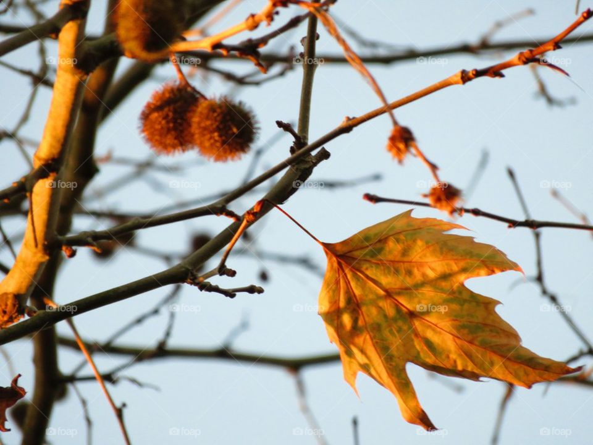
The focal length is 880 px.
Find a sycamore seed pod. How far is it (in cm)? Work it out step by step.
Pixel: (169, 118)
Edge pixels: (159, 152), (180, 83)
Size in pixels = sqrt((180 - 159)^2 + (152 - 83)^2) = 72 px
Actual size: about 3.2 cm
Depth = focal length * actual size / size in pixels = 880 * 3.2 / 72 = 39.1 cm
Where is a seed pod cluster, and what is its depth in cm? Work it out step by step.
Pixel: (197, 123)
Edge pixels: (141, 113), (256, 135)
Size in pixels = sqrt((256 - 141)^2 + (135 - 113)^2) = 117 px
Actual size: about 5.2 cm
Depth = focal length * actual size / size in pixels = 880 * 5.2 / 117 = 39.1 cm
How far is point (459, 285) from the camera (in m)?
0.303
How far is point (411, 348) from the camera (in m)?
0.306
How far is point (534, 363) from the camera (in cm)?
28.4
